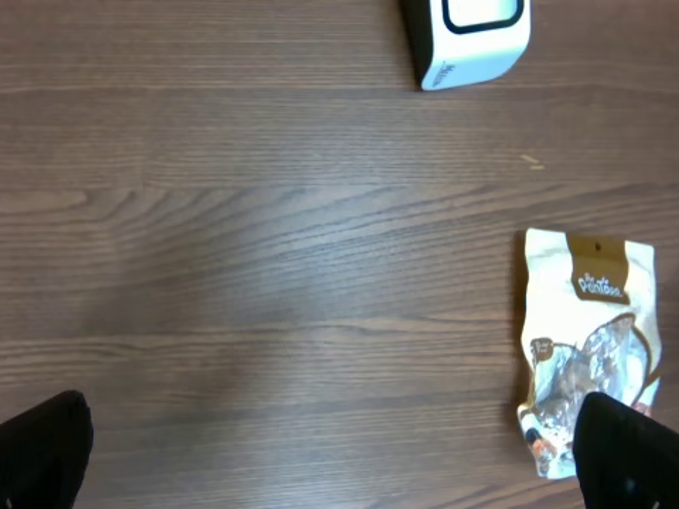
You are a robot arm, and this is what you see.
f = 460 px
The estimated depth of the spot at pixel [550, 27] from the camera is 466 millimetres.
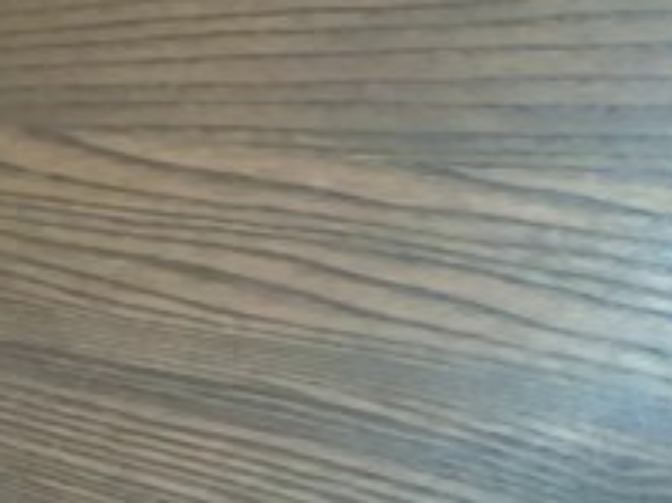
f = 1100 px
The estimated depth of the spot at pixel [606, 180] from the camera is 303 millimetres.
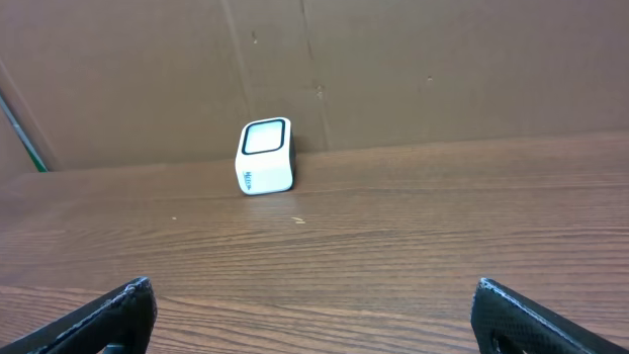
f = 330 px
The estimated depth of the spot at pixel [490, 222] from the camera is 382 millimetres.
